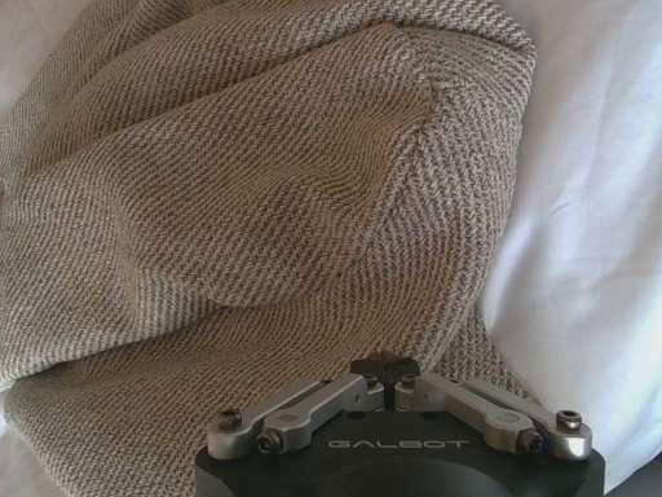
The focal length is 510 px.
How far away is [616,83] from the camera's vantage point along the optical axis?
0.222 m

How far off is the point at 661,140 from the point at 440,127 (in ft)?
0.316

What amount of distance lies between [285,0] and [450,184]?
0.611ft

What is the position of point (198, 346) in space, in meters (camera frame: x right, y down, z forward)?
(-0.082, 0.061, 0.320)

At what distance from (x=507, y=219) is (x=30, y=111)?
0.492m

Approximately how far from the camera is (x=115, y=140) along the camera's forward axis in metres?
0.321

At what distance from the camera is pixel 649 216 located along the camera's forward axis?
214mm

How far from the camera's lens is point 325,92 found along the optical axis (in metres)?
0.278

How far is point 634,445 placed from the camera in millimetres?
253

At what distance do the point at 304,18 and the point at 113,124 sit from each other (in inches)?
6.37

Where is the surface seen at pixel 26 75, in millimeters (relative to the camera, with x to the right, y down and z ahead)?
(-361, -205, 616)

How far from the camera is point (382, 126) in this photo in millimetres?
240

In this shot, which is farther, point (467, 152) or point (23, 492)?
point (23, 492)

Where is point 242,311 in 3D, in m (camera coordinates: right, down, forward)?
(-0.053, 0.038, 0.308)

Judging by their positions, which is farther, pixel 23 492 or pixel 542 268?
pixel 23 492

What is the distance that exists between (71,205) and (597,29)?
32.1cm

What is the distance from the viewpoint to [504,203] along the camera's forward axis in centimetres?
22.8

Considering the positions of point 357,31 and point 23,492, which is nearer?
point 357,31

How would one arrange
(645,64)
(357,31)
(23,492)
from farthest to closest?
(23,492), (357,31), (645,64)

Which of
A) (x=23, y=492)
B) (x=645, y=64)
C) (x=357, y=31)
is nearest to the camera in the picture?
(x=645, y=64)

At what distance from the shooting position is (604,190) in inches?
8.77

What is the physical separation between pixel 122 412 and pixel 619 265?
28.2cm

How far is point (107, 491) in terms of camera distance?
0.962ft
